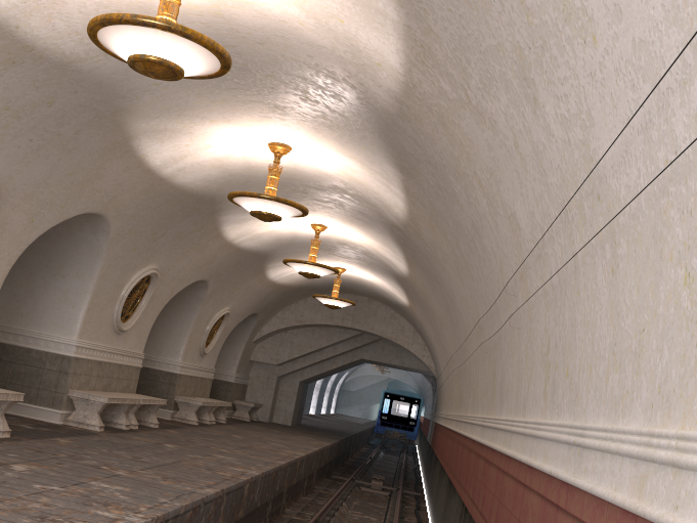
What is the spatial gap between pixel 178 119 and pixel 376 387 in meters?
53.6

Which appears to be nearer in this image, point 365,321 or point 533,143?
point 533,143

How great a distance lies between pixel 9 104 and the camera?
27.0 feet

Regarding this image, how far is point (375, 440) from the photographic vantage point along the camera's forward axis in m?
54.5

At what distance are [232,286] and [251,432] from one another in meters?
3.32

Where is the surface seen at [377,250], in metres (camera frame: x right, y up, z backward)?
(0.51, 0.20, -16.30)

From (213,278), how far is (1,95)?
9.98 m

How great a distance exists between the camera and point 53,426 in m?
12.2

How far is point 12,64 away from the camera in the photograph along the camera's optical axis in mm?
7714

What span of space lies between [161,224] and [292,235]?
404cm

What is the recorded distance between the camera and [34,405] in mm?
12699

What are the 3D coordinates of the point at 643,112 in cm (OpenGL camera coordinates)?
(92, 46, -291)

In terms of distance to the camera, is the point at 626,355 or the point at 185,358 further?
the point at 185,358

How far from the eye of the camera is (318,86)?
8507mm

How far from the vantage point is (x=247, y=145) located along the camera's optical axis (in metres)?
11.3

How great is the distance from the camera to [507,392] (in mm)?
7068

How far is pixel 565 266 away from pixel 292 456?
1133 cm

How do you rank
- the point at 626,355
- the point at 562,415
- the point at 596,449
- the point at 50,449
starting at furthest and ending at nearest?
the point at 50,449 > the point at 562,415 > the point at 596,449 > the point at 626,355

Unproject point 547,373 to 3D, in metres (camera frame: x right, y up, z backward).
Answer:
(1.10, -0.62, -5.06)

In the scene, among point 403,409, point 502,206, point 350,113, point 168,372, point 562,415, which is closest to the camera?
point 562,415

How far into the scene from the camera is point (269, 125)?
34.0ft

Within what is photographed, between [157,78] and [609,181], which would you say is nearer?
[609,181]

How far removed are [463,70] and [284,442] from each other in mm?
14152
